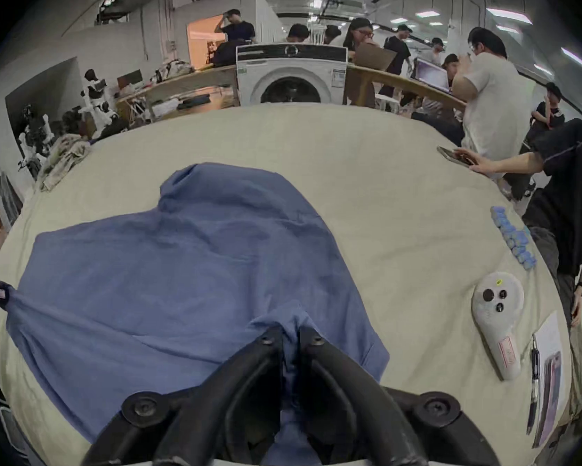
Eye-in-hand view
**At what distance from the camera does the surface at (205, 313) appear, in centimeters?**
13.8 centimeters

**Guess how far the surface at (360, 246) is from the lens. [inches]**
8.2 inches

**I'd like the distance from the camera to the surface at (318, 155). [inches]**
13.6 inches

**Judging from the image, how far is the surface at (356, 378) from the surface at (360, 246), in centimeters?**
16.4 centimeters

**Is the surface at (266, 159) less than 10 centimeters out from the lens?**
no

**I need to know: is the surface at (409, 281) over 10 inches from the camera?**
no

